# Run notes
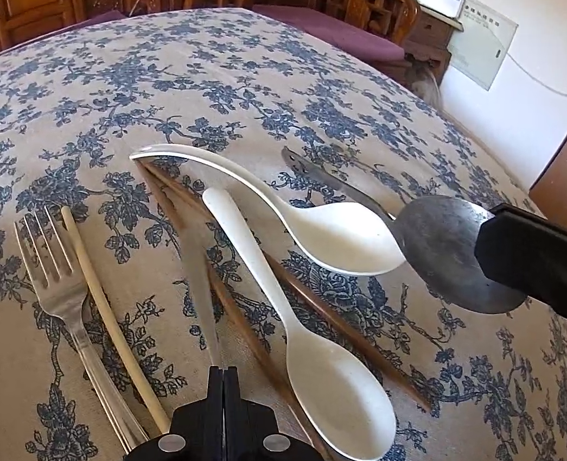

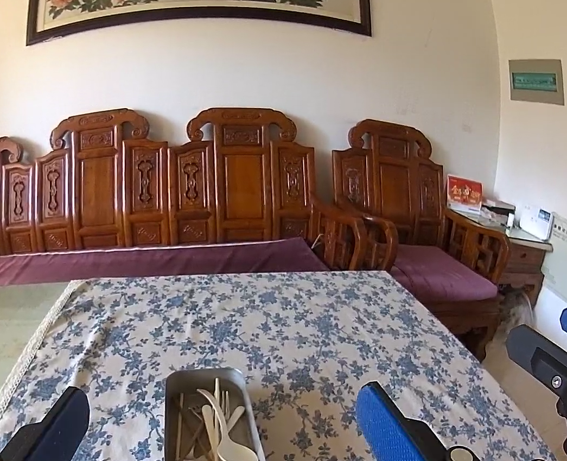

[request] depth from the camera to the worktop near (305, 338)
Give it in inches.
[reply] 26.7
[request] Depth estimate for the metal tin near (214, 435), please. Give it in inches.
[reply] 15.2
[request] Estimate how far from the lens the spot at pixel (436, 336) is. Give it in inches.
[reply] 28.3
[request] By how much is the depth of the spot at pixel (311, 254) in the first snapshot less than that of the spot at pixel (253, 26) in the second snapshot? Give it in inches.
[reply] 51.9
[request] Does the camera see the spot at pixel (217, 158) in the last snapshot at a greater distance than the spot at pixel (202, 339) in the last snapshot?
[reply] yes
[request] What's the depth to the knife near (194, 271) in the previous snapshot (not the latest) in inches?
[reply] 6.1
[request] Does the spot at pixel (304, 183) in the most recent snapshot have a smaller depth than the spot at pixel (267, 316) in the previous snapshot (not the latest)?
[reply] no
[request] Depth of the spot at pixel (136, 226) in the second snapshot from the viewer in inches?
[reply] 58.2
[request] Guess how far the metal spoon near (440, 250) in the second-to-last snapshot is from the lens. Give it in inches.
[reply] 3.5
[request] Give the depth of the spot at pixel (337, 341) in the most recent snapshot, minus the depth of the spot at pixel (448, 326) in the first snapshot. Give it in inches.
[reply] 20.0
